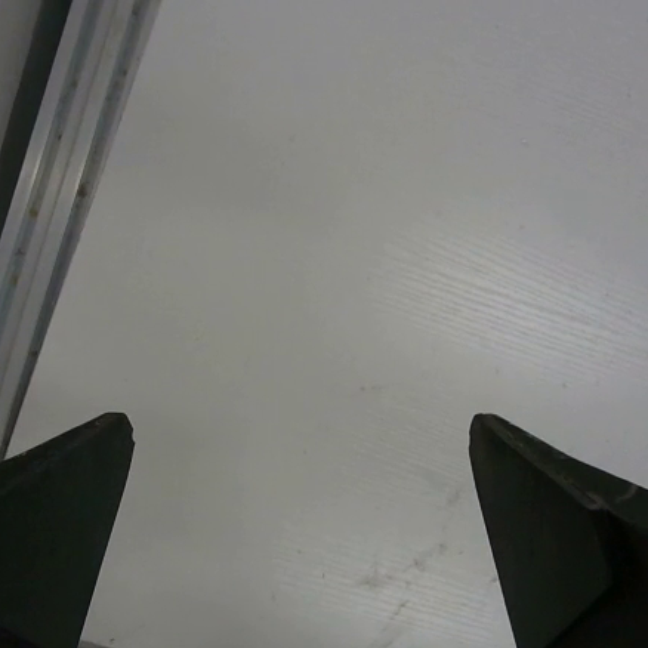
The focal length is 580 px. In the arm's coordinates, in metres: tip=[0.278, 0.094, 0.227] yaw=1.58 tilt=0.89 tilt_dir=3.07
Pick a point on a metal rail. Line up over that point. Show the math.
Metal rail: at (46, 252)
Going straight down, the gripper lands at: (289, 389)
Gap right in the picture ≈ -0.152 m
Gap up in the picture ≈ 0.088 m
Picture right, in the arm's axes = (cos(yaw), sin(yaw)) = (cos(1.58), sin(1.58)) = (-0.009, 1.000)
Picture up, in the arm's axes = (-sin(yaw), cos(yaw)) = (-1.000, -0.009)
Move = gap right * picture right + gap up * picture up = -0.152 * (-0.009, 1.000) + 0.088 * (-1.000, -0.009) = (-0.087, -0.153) m
New position = tip + move = (0.278, 0.094) + (-0.087, -0.153) = (0.191, -0.059) m
Length of the move = sqrt((-0.087)^2 + (-0.153)^2) = 0.176 m
Lined up before the move (within 0.02 m)? 0.176 >= 0.02, so no
